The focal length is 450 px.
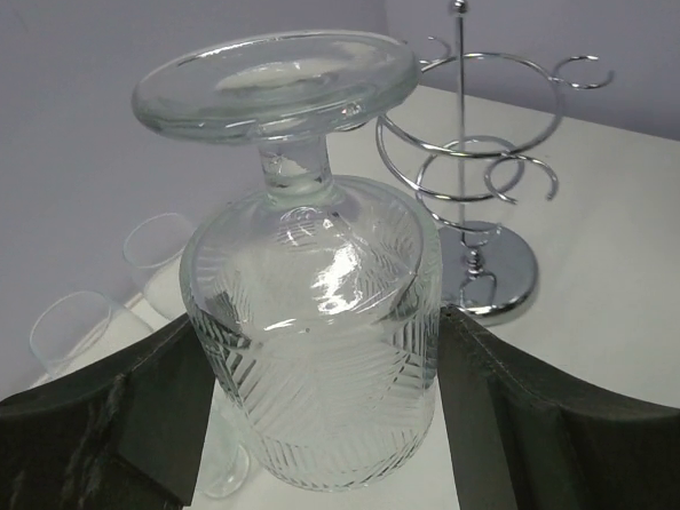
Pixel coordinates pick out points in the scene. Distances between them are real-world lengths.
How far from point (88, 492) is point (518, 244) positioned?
52.4cm

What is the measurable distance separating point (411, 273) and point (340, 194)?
26 millimetres

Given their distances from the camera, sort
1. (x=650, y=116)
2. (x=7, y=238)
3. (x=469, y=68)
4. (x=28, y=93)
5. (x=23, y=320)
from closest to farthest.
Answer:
(x=28, y=93), (x=7, y=238), (x=23, y=320), (x=650, y=116), (x=469, y=68)

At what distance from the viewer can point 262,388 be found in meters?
0.107

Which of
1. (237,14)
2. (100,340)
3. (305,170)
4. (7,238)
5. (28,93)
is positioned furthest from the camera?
(237,14)

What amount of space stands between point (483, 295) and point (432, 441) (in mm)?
167

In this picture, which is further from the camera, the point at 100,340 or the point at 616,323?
the point at 616,323

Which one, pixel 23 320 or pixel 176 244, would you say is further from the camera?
pixel 23 320

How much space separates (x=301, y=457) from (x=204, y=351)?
0.038 metres

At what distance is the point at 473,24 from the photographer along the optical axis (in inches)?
27.77

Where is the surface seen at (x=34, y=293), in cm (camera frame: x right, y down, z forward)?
(-34.7, 4.4, 51.5)

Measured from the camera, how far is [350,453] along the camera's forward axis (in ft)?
0.385

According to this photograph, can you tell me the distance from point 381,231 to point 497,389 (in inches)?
1.74

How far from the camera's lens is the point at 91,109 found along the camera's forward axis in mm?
483

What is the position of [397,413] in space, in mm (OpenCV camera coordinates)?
(15, 42, 118)

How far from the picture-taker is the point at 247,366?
0.104m

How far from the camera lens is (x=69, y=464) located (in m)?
0.067

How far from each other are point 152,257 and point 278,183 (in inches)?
12.62

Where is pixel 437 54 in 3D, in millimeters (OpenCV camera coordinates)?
(172, -353, 783)

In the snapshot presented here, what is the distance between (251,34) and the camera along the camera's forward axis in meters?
0.593

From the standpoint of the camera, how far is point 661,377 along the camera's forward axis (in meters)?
0.411

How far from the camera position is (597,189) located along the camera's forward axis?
0.578 meters

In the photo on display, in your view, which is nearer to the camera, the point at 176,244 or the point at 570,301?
the point at 176,244
